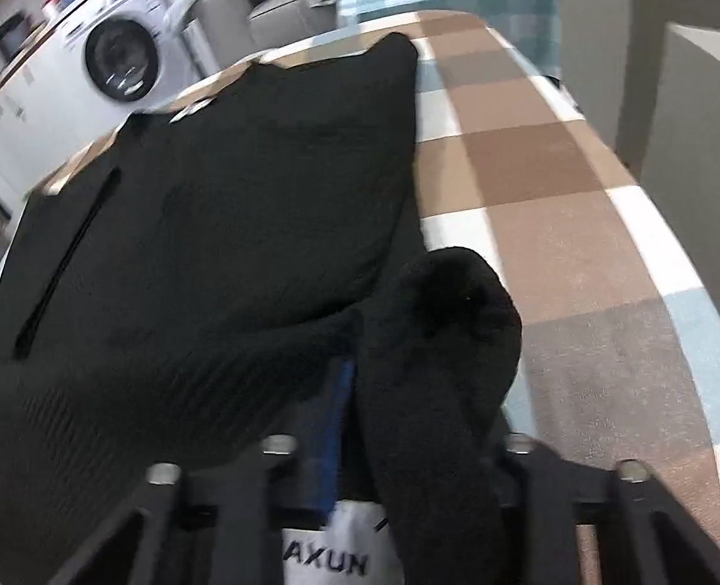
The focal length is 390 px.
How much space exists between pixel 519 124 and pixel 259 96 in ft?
0.813

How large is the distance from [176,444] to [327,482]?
4.73 inches

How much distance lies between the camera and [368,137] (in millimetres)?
240

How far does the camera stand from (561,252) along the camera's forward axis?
6.36 inches

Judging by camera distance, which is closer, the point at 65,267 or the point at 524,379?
the point at 524,379

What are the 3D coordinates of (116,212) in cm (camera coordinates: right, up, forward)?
(-23.0, 7.2, 30.8)

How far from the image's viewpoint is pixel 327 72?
320mm

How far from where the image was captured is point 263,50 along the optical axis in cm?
155.3

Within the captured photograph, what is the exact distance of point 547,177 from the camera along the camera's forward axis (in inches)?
7.50

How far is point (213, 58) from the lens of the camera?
1.584 meters

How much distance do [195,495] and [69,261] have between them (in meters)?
0.332

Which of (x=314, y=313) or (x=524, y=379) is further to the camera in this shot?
(x=314, y=313)

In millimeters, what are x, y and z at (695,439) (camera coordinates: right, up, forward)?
(123, -57, 97)

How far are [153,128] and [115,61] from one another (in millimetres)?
2132

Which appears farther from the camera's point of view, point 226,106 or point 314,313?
point 226,106

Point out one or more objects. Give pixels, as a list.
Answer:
- white label [344, 574]

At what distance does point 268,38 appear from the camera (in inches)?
59.15

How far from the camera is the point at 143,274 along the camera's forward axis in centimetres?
23.6
